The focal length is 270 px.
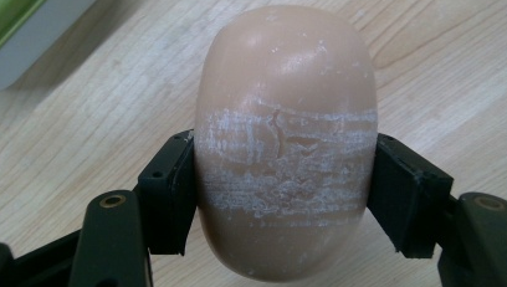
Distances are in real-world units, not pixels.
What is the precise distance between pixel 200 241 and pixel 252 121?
0.091m

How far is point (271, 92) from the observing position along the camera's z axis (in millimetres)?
67

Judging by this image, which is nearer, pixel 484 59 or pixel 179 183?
pixel 179 183

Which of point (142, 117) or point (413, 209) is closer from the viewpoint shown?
point (413, 209)

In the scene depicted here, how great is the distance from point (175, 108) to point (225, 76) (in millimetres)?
58

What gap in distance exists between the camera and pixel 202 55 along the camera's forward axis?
0.117 m

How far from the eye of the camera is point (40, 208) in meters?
0.133

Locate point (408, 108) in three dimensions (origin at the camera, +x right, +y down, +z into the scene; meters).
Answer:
(0.069, -0.016, 0.120)

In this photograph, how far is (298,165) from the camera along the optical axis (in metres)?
0.071

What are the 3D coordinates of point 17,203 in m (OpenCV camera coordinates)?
(-0.117, 0.030, 0.132)

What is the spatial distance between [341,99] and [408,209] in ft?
0.109

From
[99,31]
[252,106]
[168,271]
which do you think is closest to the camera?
[252,106]

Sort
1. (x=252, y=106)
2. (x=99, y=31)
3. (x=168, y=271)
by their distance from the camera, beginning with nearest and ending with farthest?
1. (x=252, y=106)
2. (x=99, y=31)
3. (x=168, y=271)

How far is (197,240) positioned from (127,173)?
48mm

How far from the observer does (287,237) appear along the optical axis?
0.075 meters

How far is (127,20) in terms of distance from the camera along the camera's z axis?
0.114m

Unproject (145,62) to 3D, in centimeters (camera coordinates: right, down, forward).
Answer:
(-4.7, -3.5, 11.8)

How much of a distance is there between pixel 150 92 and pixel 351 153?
0.090 m

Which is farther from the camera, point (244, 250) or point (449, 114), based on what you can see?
point (449, 114)

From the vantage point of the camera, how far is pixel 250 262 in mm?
78

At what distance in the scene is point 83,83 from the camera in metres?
0.120

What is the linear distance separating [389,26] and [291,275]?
0.105 metres

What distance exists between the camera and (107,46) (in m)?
0.116
